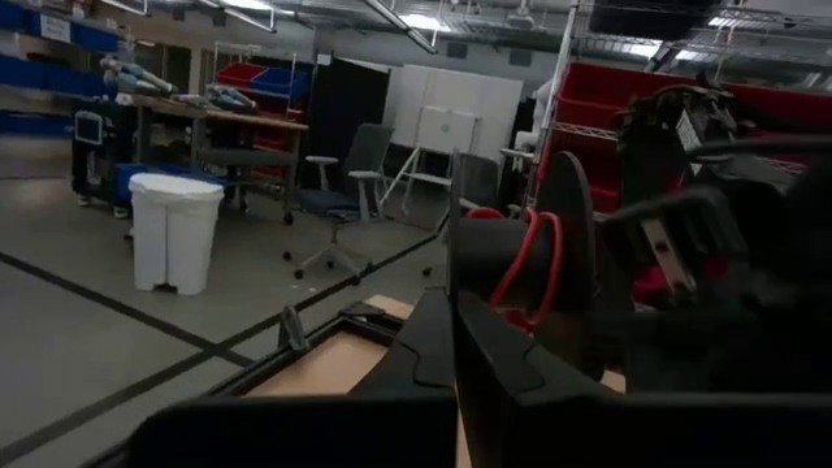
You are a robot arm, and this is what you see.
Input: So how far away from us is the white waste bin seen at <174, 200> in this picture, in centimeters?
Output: 215.2
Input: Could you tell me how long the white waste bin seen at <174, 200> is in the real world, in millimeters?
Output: 579
